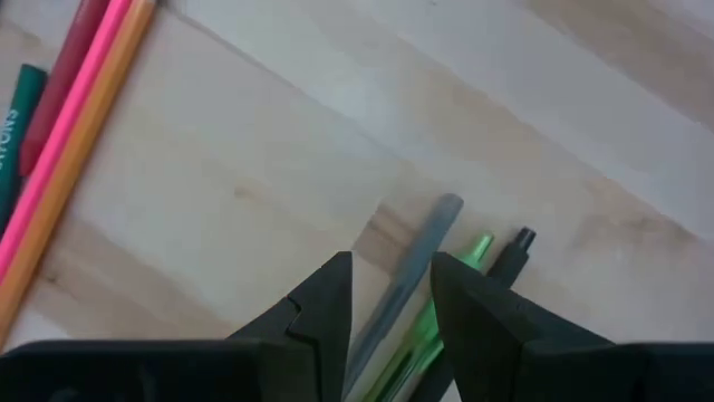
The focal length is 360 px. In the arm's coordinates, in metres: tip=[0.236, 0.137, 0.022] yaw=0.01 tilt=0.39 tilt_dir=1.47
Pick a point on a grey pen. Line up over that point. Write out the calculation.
Grey pen: at (413, 267)
Where the gripper would land: (380, 252)
Offset right in the picture ≈ 0.013 m
Offset up in the picture ≈ -0.006 m
Picture right, in the arm's axes = (cos(yaw), sin(yaw)) = (cos(0.01), sin(0.01)) = (1.000, 0.010)
Picture up, in the arm's axes = (-sin(yaw), cos(yaw)) = (-0.010, 1.000)
Move = offset right × picture right + offset up × picture up = 0.013 × (1.000, 0.010) + (-0.006) × (-0.010, 1.000) = (0.013, -0.006) m
Goal = tip + move = (0.236, 0.137) + (0.013, -0.006) = (0.249, 0.131) m
Length of the move = √(0.013² + (-0.006)²) = 0.014 m
Lined up before moving (within 0.02 m)? 0.014 < 0.02, so yes
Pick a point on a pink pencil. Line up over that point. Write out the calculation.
Pink pencil: at (50, 154)
Where the gripper would land: (380, 252)
Offset right in the picture ≈ -0.130 m
Offset up in the picture ≈ 0.039 m
Picture right, in the arm's axes = (cos(yaw), sin(yaw)) = (cos(0.01), sin(0.01)) = (1.000, 0.010)
Picture up, in the arm's axes = (-sin(yaw), cos(yaw)) = (-0.010, 1.000)
Move = offset right × picture right + offset up × picture up = -0.130 × (1.000, 0.010) + 0.039 × (-0.010, 1.000) = (-0.130, 0.038) m
Goal = tip + move = (0.236, 0.137) + (-0.130, 0.038) = (0.106, 0.175) m
Length of the move = √((-0.130)² + 0.038²) = 0.135 m
Lined up before moving (within 0.02 m)? 0.135 ≥ 0.02, so no
